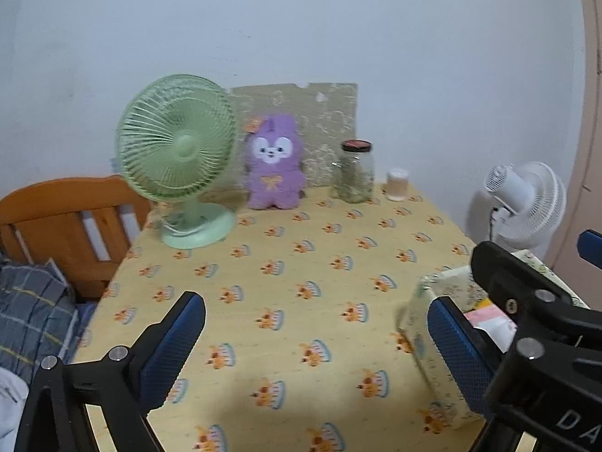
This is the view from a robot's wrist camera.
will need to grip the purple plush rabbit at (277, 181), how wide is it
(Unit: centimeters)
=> 12.3 centimeters
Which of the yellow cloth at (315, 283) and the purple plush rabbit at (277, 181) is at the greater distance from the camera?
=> The purple plush rabbit
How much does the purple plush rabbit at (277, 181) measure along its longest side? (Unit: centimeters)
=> 22.1 centimeters
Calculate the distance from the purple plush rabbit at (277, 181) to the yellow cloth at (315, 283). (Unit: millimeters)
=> 278 millimeters
